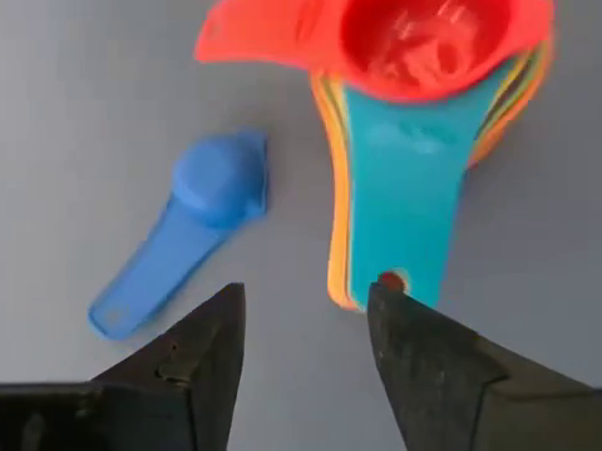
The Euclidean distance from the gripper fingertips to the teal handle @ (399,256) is 2 inches.
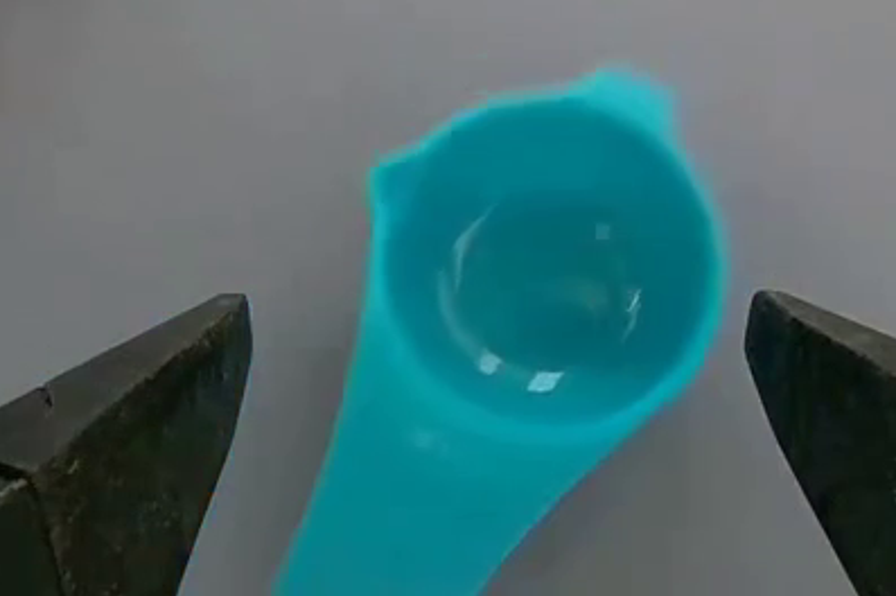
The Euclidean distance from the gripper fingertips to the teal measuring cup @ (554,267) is 2 inches.
